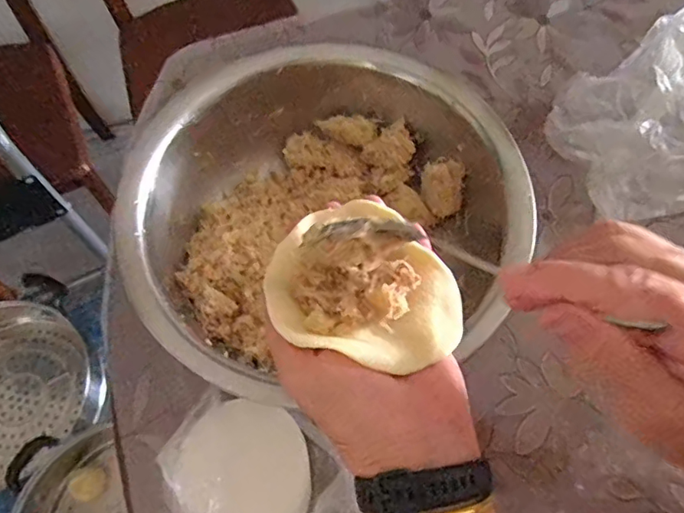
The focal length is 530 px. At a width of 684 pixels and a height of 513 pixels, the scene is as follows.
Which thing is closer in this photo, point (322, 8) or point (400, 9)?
point (400, 9)

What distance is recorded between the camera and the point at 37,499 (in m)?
0.913

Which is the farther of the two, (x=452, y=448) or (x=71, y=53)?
(x=71, y=53)

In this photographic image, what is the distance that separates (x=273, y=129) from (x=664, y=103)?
38.3cm

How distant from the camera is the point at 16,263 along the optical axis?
48.49 inches

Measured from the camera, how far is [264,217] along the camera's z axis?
468mm

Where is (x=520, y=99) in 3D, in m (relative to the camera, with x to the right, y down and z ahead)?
(0.206, -0.182, 0.614)

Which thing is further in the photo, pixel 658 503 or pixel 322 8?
pixel 322 8

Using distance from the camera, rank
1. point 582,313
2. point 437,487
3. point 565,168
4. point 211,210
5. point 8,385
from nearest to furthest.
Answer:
point 582,313 < point 437,487 < point 211,210 < point 565,168 < point 8,385

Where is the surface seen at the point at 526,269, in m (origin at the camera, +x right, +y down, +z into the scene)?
(0.078, 0.006, 0.224)

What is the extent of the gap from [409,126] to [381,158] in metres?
0.042

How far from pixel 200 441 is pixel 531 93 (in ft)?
1.675

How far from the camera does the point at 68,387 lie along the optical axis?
107.4 centimetres

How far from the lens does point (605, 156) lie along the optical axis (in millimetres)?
521

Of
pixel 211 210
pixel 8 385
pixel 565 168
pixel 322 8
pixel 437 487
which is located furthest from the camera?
pixel 322 8

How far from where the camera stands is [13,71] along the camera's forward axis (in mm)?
1141

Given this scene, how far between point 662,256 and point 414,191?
0.306 m

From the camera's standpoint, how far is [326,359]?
0.267 meters

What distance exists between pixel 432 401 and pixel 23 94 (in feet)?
4.132

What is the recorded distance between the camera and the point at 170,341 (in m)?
0.380

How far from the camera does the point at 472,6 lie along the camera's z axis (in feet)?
2.192

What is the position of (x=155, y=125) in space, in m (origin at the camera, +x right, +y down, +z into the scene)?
(-0.168, -0.117, 0.475)

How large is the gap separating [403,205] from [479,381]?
17.6 cm
